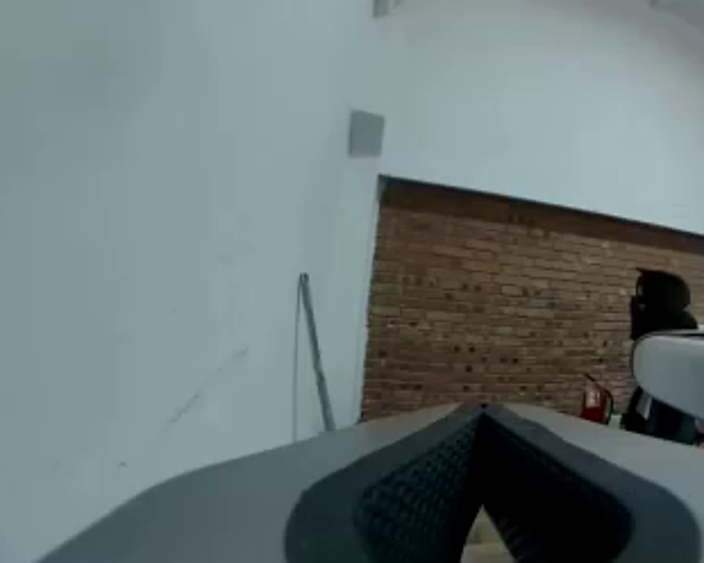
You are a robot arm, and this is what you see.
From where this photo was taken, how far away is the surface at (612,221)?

About 1.56 m.

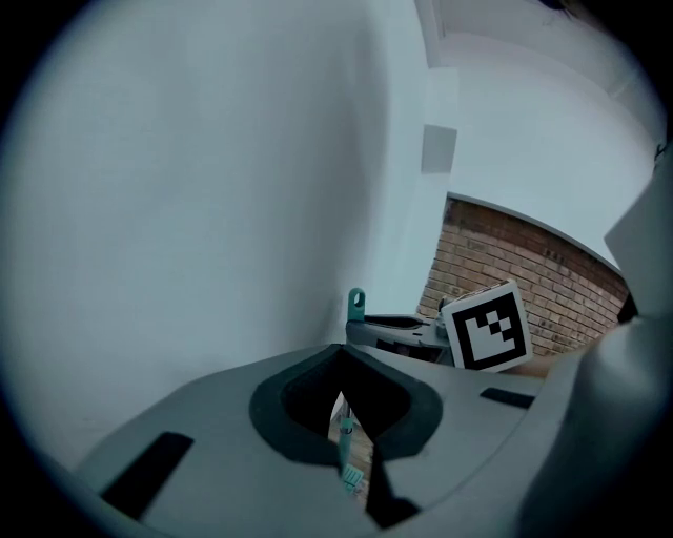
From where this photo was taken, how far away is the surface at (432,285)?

About 0.86 m.

